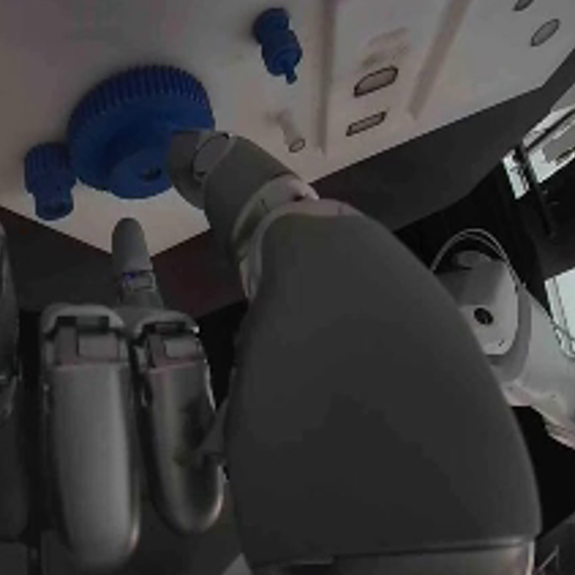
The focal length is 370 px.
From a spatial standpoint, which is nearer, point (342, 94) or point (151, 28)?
point (151, 28)

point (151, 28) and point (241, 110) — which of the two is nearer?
point (151, 28)

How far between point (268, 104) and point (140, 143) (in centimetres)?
6.9

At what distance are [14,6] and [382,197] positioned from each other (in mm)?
408

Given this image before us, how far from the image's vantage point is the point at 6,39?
0.073 meters

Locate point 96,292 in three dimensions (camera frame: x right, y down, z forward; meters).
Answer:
(-0.185, 0.005, 0.324)

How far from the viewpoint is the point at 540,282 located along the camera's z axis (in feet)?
4.421

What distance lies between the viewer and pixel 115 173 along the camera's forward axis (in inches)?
5.08

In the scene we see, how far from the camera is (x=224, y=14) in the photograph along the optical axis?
108mm

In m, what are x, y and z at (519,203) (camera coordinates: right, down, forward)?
(1.080, -0.297, 1.513)

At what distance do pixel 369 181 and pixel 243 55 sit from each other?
24.5 centimetres

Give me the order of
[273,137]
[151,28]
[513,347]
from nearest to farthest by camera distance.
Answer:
[151,28] < [273,137] < [513,347]

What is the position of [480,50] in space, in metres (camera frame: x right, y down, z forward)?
(0.114, -0.106, 0.179)

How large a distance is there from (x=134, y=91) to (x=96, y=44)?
0.061 feet

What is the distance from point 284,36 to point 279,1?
0.44 inches

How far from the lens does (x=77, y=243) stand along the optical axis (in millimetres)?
219

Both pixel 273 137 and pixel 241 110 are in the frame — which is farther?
pixel 273 137

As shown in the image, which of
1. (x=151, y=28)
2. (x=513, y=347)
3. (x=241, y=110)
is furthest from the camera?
(x=513, y=347)

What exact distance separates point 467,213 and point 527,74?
1348mm

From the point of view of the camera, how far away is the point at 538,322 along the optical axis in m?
0.361

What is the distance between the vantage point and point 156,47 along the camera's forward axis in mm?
107

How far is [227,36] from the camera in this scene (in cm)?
11.8

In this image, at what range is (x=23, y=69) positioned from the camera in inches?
3.35
